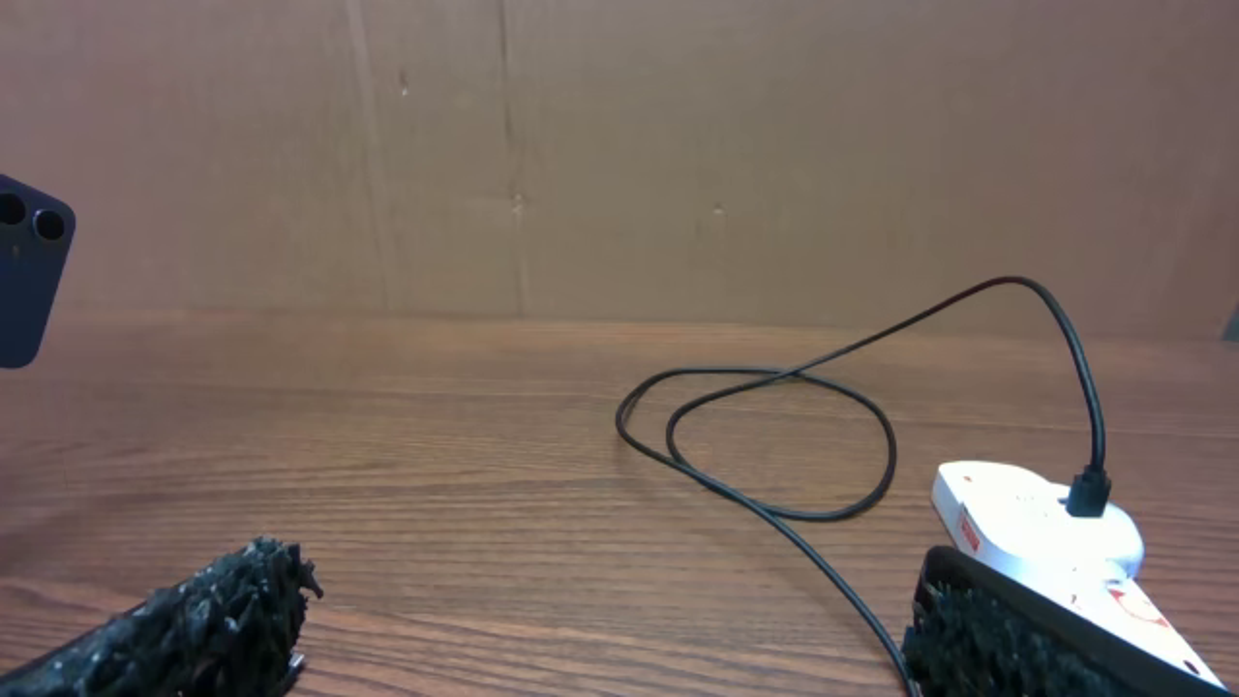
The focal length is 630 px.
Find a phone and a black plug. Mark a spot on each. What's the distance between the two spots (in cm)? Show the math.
Phone: at (35, 215), depth ≈ 26.3 cm
Black plug: at (1090, 484), depth ≈ 27.8 cm
Difference across the image ≈ 47.2 cm
Depth difference = 27.8 - 26.3 = 1.5 cm
Distance = √(difference across the image² + depth difference²) = √(47.2² + 1.5²) = 47.2 cm
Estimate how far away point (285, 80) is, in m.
0.584
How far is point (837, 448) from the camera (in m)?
0.433
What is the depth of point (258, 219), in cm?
64.4
